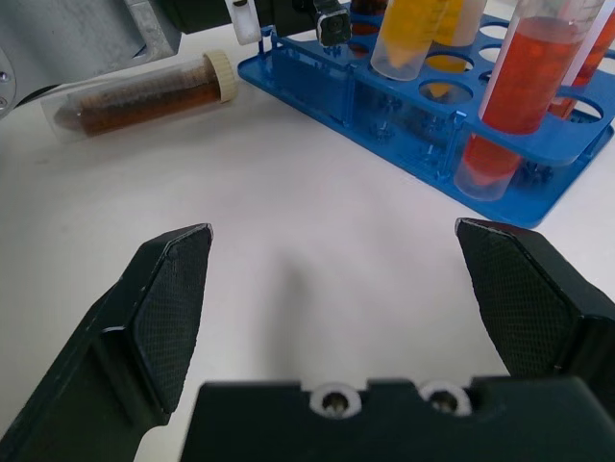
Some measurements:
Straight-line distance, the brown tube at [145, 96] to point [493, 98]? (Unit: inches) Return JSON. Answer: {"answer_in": 7.8}
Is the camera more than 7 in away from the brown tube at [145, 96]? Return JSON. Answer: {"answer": true}
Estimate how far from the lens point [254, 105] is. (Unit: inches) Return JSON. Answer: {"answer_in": 10.3}
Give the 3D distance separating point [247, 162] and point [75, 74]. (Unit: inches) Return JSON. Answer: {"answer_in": 3.8}
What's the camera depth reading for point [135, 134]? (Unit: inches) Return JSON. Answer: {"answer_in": 9.4}
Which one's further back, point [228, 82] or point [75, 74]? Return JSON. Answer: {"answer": "point [228, 82]"}
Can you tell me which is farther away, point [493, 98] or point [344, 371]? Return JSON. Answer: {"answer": "point [493, 98]"}
